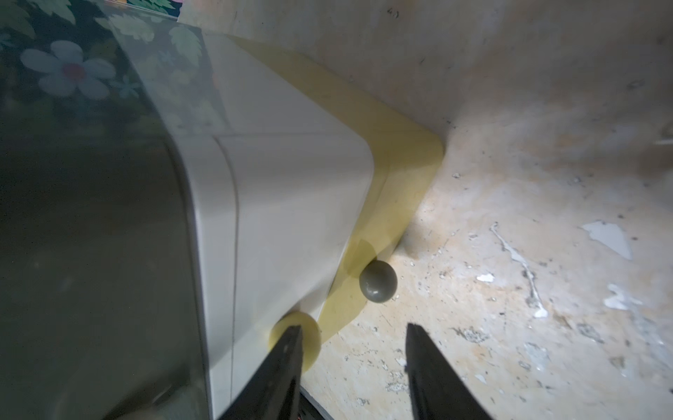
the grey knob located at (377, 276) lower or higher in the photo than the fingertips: higher
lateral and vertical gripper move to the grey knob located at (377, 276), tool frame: 2 centimeters right; 3 centimeters down
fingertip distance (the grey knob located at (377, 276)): 7 centimeters
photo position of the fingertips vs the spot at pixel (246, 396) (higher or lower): higher
